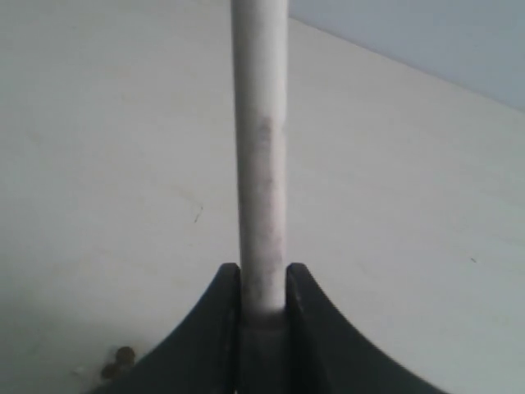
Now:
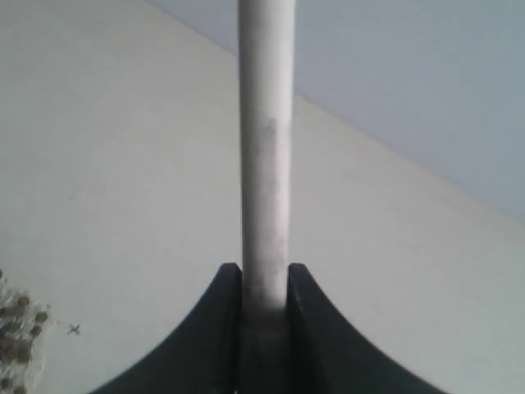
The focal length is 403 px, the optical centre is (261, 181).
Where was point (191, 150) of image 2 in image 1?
[322, 142]
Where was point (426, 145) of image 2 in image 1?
out of view
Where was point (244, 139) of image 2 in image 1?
moved
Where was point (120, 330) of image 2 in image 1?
out of view
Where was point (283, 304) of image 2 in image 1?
moved
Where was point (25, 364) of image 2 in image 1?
out of view
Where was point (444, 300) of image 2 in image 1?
out of view
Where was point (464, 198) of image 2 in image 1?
out of view
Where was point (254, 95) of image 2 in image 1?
moved
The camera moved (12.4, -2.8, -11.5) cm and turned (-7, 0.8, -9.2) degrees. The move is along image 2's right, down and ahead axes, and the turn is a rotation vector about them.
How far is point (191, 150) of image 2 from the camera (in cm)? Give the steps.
In image 1: (322, 142)
Lens distortion: small
With the camera's turn undone = (322, 142) rotated by (7, -0.8, 9.2) degrees = (327, 102)
Disparity in x = 327 - 191 = 136 px
Pixels from centre = 327 - 261 = 66 px
Depth = (focal length * move right - pixels from centre * move ahead) / disparity = (403 * 12.4 - 66 * (-11.5)) / 136 = (4997.2 - (-759)) / 136 = 5756.2 / 136 = 42.3 cm
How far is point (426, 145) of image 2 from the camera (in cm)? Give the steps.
In image 1: out of view, so can't triangulate
Estimated depth: about 52.1 cm
